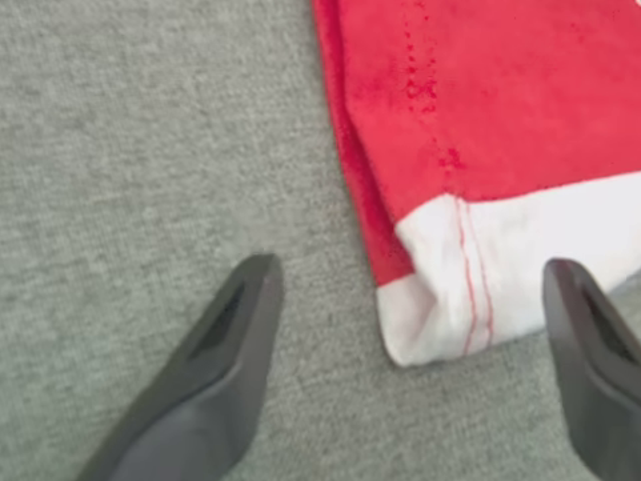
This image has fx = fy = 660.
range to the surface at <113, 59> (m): 0.106
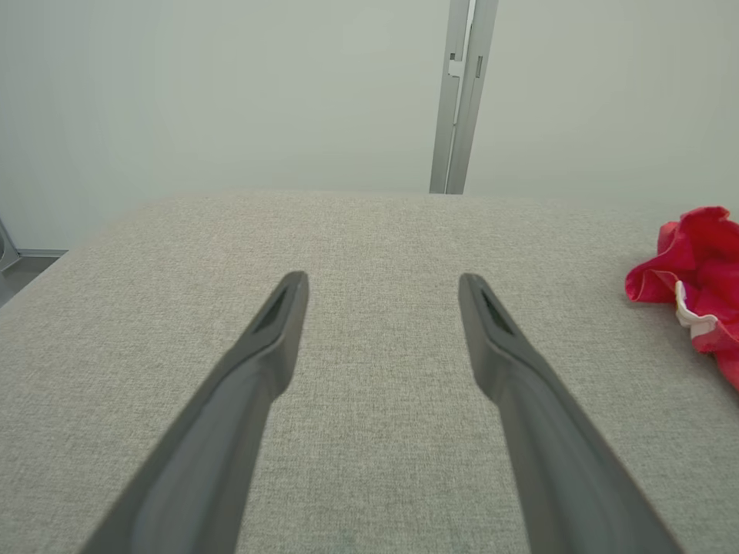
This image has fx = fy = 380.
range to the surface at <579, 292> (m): 0.292
